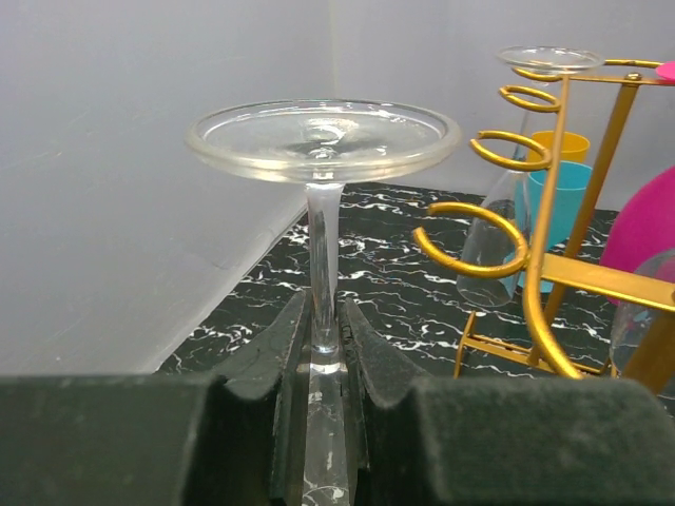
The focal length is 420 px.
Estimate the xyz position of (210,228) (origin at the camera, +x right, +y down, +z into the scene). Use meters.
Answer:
(-0.181, -0.042, 0.626)

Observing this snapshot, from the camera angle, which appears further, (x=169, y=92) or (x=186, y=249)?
(x=186, y=249)

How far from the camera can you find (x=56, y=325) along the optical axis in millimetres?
435

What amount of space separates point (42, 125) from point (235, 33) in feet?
1.078

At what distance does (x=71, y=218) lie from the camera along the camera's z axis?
1.424ft

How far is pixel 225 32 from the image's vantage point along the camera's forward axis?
0.591m

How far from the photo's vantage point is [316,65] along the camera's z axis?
823 millimetres

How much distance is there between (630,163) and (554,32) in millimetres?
265

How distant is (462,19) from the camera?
0.714 meters

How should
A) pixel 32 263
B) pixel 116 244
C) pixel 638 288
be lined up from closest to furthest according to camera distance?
pixel 638 288
pixel 32 263
pixel 116 244

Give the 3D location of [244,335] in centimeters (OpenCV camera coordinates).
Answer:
(-11.8, 11.0, 57.0)

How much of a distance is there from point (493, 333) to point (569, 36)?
0.501 m

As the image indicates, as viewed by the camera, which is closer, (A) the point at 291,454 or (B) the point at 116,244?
(A) the point at 291,454

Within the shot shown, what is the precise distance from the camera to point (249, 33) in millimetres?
638

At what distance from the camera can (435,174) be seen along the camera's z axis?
2.923ft

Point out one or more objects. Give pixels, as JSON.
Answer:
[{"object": "wine glass rack", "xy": [591, 276]}]

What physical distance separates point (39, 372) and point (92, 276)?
0.111 metres

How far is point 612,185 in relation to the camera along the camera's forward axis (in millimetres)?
747
